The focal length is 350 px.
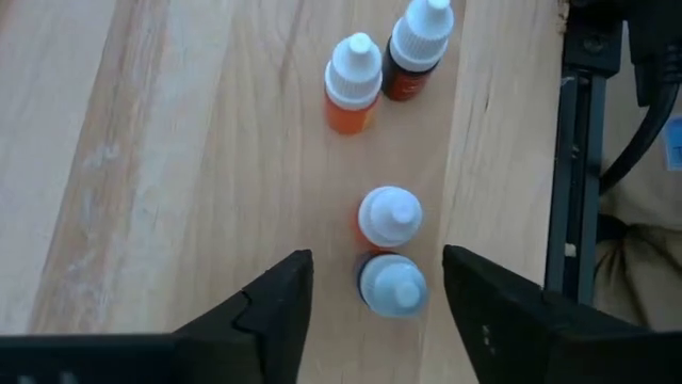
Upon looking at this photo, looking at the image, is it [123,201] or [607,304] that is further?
[607,304]

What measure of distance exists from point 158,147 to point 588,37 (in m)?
0.176

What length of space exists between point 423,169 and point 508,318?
6.8 centimetres

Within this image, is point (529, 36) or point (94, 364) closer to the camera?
point (94, 364)

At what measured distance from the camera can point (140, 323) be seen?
116mm

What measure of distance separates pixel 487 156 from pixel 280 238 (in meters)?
0.083

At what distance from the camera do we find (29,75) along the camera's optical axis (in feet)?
0.413

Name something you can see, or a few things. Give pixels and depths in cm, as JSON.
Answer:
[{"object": "black frame rails", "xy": [577, 160], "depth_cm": 14.0}, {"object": "pale cap", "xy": [393, 287], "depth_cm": 8.3}]

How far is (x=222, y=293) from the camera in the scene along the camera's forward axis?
11.9cm

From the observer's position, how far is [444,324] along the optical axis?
121 millimetres

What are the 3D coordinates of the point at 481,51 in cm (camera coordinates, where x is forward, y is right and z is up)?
(13.6, 5.4, 5.7)

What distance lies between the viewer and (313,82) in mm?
131

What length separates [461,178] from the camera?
0.129 m

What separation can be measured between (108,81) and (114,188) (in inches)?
1.60

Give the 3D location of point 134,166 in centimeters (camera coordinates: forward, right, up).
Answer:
(12.3, -7.5, 1.0)

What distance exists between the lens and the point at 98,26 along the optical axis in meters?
0.130

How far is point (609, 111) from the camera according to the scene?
0.142 metres

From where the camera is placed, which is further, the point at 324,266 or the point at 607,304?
the point at 607,304
